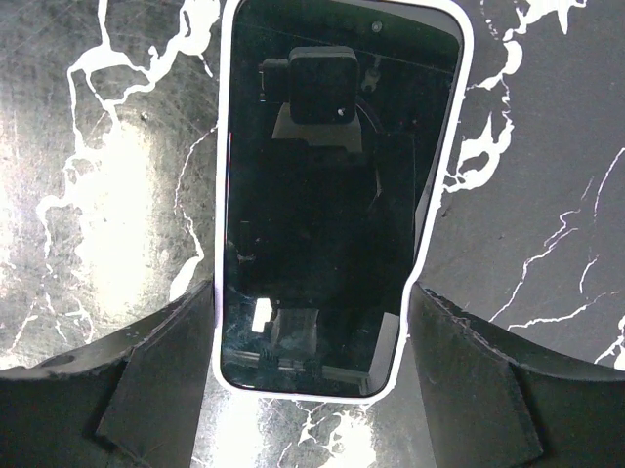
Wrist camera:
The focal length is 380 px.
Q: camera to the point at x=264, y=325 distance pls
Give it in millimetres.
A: 150 millimetres
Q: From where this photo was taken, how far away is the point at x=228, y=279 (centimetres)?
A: 14.4 centimetres
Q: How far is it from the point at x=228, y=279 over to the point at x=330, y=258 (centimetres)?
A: 3.9 centimetres
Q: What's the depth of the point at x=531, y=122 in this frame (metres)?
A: 0.134 metres
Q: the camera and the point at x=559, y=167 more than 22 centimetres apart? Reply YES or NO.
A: NO
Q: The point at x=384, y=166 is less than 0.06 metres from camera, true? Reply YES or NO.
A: NO
